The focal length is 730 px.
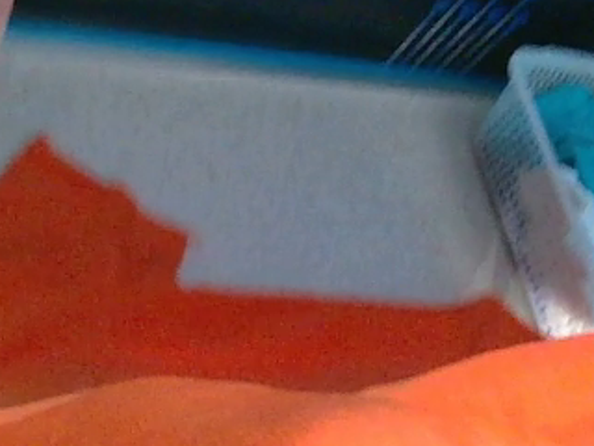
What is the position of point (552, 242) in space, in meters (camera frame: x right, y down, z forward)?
(0.235, 0.019, 0.697)

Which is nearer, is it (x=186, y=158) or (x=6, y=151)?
(x=6, y=151)

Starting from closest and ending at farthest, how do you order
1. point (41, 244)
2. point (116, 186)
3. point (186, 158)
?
point (41, 244) < point (116, 186) < point (186, 158)

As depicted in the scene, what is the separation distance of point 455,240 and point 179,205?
0.956ft

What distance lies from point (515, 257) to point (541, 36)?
260 millimetres

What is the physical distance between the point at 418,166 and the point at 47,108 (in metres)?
0.374

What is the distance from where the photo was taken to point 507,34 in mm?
818

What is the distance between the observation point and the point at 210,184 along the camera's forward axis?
0.614 meters

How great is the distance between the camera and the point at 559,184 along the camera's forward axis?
0.676 m

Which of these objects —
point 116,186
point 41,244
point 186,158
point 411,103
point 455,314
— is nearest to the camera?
point 41,244

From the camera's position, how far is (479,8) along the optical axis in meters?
0.763

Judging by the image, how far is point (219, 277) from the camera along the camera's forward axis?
57.8cm

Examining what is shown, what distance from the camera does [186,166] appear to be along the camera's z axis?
61.1 cm

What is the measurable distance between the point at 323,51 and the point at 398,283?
0.839ft

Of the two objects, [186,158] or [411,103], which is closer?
[186,158]

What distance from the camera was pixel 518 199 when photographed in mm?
738

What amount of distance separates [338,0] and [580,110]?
276 millimetres

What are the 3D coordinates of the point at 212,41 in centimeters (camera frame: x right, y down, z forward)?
(-8.1, -17.1, 69.0)

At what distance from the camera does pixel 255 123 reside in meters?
0.671

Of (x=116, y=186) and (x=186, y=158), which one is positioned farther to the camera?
(x=186, y=158)

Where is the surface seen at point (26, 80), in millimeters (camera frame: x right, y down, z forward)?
(-218, -115, 569)

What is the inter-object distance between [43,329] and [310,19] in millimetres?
401

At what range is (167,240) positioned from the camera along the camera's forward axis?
1.856 ft
